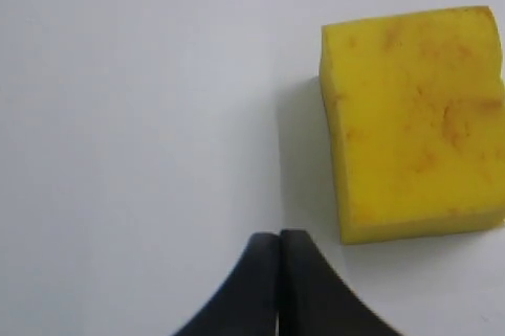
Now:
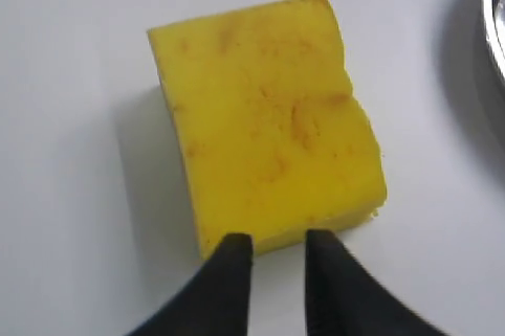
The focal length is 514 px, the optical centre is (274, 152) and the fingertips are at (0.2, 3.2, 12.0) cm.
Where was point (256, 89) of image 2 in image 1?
[414, 87]
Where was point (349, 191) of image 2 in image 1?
[492, 190]
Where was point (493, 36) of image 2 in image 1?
out of view
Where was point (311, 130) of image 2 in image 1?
[461, 130]
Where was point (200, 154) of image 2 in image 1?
[357, 140]
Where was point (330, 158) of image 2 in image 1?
[477, 158]
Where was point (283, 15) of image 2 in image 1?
[446, 22]
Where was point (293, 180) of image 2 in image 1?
[440, 173]
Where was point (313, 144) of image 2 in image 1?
[462, 144]
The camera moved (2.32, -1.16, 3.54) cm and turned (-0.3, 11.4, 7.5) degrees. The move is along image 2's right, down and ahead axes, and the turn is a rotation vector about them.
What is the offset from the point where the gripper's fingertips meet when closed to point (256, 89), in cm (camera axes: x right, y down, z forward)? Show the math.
Same point in image 1: (414, 87)
Lens distortion: small
Corrected for the turn = (414, 87) rotated by (0.3, -11.4, -7.5) degrees = (299, 76)
Shift in x = 299 − 256 = 43 px
Pixels from centre = 299 − 274 = 25 px
Depth = (focal length × move right − pixels from centre × move ahead) / shift = (514 × 2.32 − 25 × 3.54) / 43 = (1192.48 − 88.5) / 43 = 1103.98 / 43 = 25.7 cm
Right of the camera = (x − centre x) × depth / focal length = (256 − 274) × 25.7 / 514 = -0.9 cm
Down from the camera = (y − centre y) × depth / focal length = (89 − 152) × 25.7 / 514 = -3.1 cm
From the fingertips = (right, down, depth) − fingertips = (-0.9, -3.1, 25.7) − (0.2, 3.2, 12.0) = (-1.1, -6.3, 13.7) cm
Between the fingers? no
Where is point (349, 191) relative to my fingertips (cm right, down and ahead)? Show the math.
Same point in image 1: (492, 190)
Lens distortion: small
Corrected for the turn = (492, 190) rotated by (0.3, -11.4, -7.5) degrees = (382, 164)
Shift in x = 382 − 349 = 33 px
Pixels from centre = 382 − 274 = 108 px
Depth = (focal length × move right − pixels from centre × move ahead) / shift = (514 × 2.32 − 108 × 3.54) / 33 = (1192.48 − 382.32) / 33 = 810.16 / 33 = 24.6 cm
Right of the camera = (x − centre x) × depth / focal length = (349 − 274) × 24.6 / 514 = 3.6 cm
Down from the camera = (y − centre y) × depth / focal length = (191 − 152) × 24.6 / 514 = 1.9 cm
From the fingertips = (right, down, depth) − fingertips = (3.6, 1.9, 24.6) − (0.2, 3.2, 12.0) = (3.4, -1.3, 12.6) cm
Between the fingers? no
